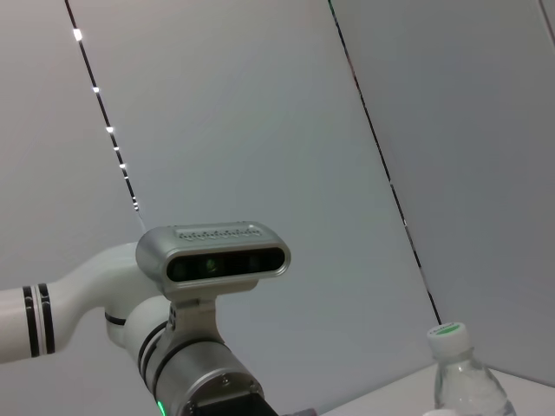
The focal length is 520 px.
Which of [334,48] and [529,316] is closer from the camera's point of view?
[529,316]

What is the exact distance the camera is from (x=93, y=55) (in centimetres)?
75.5

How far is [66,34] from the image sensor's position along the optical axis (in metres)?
0.746

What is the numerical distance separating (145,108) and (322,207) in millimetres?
306

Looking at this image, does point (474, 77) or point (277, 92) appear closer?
point (474, 77)

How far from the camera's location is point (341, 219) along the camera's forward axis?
0.833 m

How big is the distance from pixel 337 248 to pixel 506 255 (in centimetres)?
25.9

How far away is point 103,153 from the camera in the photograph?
2.463ft

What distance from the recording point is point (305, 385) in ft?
2.656

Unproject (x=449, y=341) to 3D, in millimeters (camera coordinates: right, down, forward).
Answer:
(126, 100, 401)

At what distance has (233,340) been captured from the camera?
0.787 metres

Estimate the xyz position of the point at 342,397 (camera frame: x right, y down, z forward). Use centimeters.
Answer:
(9.2, 29.3, 82.1)

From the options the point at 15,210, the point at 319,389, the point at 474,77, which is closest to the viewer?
the point at 474,77

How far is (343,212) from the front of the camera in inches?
32.89

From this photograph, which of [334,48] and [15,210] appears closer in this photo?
[15,210]

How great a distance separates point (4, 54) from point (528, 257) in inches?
28.54

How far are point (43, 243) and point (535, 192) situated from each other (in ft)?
2.033

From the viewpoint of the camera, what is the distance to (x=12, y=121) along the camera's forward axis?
2.360 ft

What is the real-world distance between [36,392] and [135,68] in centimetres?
46.9

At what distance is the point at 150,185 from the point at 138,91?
0.456ft

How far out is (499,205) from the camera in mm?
635

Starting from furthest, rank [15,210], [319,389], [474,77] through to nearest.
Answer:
[319,389]
[15,210]
[474,77]

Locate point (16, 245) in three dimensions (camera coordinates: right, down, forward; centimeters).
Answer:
(-35.8, 4.9, 71.1)
